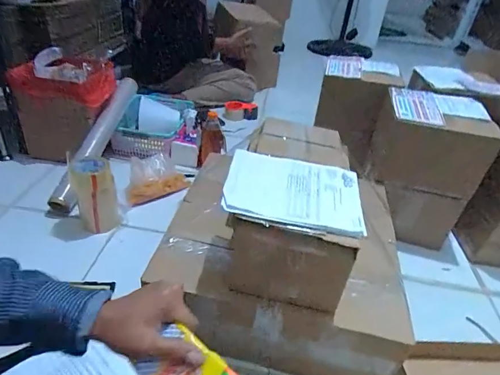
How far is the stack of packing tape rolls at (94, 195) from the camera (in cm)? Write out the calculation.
Endpoints: (87, 157), (103, 233)
Real span ≈ 20.2 cm
Apparent span = √((103 - 87)² + (233 - 157)²) = 78 px
Focal length ≈ 360 px
Depth = focal length · real span / apparent span = 360 · 20.2 / 78 = 93.2 cm
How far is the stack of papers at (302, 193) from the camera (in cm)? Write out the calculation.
Endpoints: (224, 183), (362, 209)
Real span ≈ 22.1 cm
Apparent span = √((362 - 224)² + (209 - 183)²) = 140 px
Depth = focal length · real span / apparent span = 360 · 22.1 / 140 = 56.8 cm
